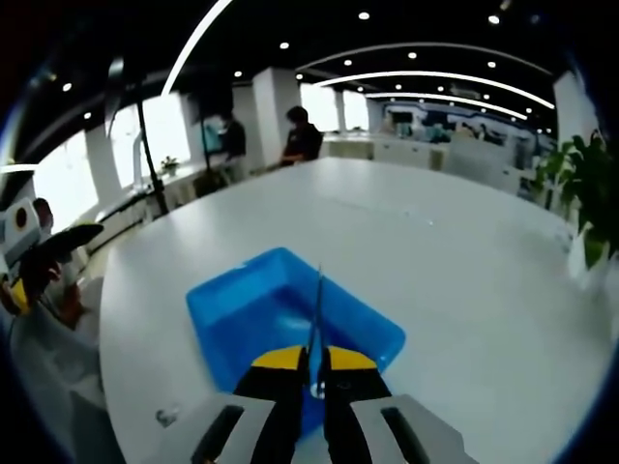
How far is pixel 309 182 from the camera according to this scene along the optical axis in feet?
2.257

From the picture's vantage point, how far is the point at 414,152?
2.079m

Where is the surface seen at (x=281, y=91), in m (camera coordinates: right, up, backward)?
(-0.594, 3.063, -3.134)

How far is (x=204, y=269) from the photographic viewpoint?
1.020 ft

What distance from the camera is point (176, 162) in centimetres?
237.2

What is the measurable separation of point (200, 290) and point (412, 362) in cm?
22.1

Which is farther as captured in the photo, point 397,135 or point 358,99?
point 358,99

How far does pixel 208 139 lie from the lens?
154.2 centimetres

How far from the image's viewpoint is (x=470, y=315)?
18.0cm

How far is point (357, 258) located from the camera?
0.300m

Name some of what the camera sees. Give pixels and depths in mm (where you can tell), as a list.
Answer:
- tweezers (318,307)
- blue container (242,314): 221 mm

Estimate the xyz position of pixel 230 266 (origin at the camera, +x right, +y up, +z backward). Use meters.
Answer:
(-0.132, -0.030, -0.313)

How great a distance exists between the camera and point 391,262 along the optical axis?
0.931 ft

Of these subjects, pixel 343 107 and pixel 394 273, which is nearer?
pixel 394 273

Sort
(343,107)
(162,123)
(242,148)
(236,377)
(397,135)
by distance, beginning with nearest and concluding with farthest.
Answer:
1. (236,377)
2. (242,148)
3. (162,123)
4. (397,135)
5. (343,107)

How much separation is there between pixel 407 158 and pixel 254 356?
2.653m

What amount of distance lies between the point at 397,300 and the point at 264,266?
0.526ft

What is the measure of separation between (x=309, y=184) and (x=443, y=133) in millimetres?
4979
